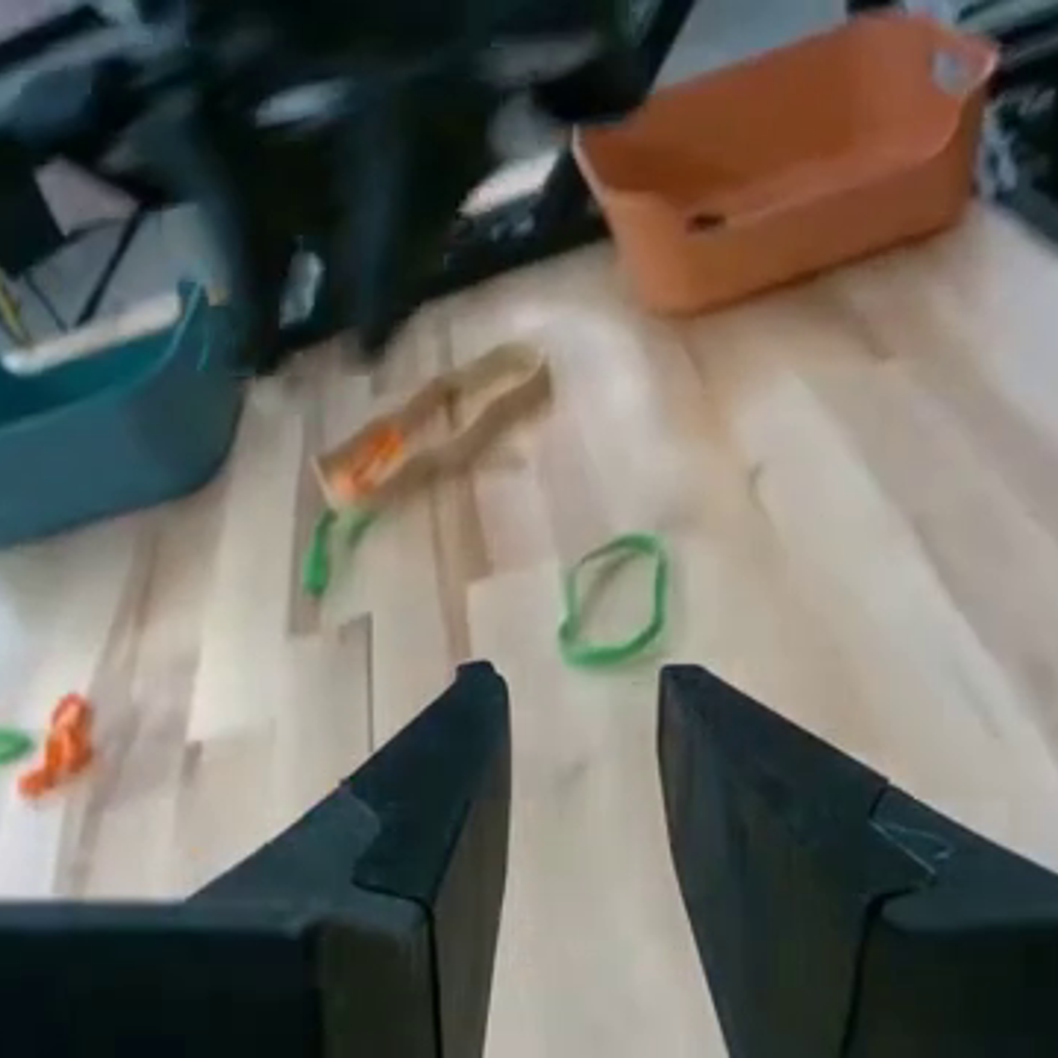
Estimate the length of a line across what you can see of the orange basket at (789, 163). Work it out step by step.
Physical span ≈ 18.9 cm
Edges: (611, 231), (985, 90)
Span in pixels = √((985 - 611)² + (231 - 90)²) = 400 px
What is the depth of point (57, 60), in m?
0.978
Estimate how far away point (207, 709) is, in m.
0.419
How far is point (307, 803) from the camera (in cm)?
36.5
